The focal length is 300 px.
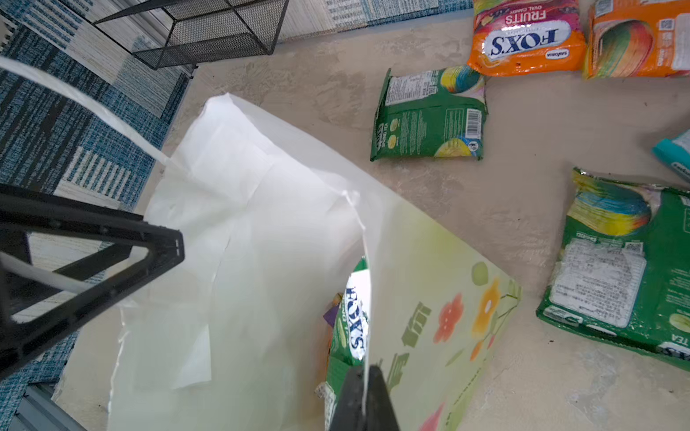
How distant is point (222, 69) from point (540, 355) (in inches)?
30.11

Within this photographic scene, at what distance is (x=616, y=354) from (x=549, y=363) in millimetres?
55

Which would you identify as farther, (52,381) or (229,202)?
(52,381)

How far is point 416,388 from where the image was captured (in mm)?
126

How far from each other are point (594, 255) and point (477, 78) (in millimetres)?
239

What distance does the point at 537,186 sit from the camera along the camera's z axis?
0.325m

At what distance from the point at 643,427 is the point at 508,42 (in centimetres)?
40.0

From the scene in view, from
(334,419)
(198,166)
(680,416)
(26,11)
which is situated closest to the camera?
(334,419)

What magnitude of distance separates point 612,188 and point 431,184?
0.182 meters

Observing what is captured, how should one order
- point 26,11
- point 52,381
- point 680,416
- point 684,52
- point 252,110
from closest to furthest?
point 252,110
point 680,416
point 684,52
point 26,11
point 52,381

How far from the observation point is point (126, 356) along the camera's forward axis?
17.0 centimetres

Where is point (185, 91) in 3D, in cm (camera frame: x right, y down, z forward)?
(-38.5, -28.2, 75.4)

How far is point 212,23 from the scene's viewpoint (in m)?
0.644

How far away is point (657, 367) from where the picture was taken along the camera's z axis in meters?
0.236

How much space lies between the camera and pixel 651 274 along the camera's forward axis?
0.754ft

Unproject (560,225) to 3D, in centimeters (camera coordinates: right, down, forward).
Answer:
(22.8, 1.0, 30.2)

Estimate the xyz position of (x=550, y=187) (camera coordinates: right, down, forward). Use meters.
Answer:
(0.229, -0.029, 0.319)

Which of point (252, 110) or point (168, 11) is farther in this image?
point (168, 11)

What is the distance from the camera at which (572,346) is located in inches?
10.48

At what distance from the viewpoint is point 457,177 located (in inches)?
14.55

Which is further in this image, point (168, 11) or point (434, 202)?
point (168, 11)

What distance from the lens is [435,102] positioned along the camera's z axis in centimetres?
38.2

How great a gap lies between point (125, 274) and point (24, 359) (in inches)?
1.52
